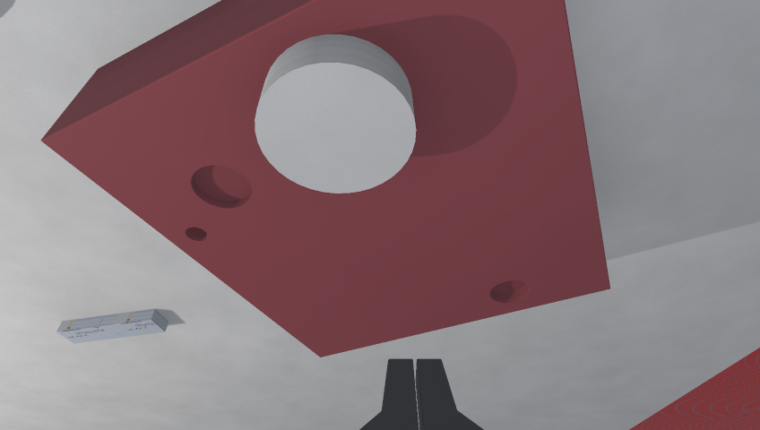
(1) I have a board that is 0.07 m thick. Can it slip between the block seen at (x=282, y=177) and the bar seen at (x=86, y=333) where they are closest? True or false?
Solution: true
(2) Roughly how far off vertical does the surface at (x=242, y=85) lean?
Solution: 90 degrees
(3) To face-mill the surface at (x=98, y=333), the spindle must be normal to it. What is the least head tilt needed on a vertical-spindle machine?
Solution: 0 degrees
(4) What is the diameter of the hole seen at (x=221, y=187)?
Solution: 0.02 m
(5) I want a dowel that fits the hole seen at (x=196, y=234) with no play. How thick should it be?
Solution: 0.01 m
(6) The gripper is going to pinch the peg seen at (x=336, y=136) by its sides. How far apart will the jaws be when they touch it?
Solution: 0.05 m
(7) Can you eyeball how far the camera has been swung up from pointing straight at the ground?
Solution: 47 degrees
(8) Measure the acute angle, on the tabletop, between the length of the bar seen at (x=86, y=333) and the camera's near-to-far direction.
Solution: 79 degrees
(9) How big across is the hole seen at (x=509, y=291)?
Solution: 0.02 m
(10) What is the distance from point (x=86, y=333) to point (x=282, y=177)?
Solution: 0.27 m
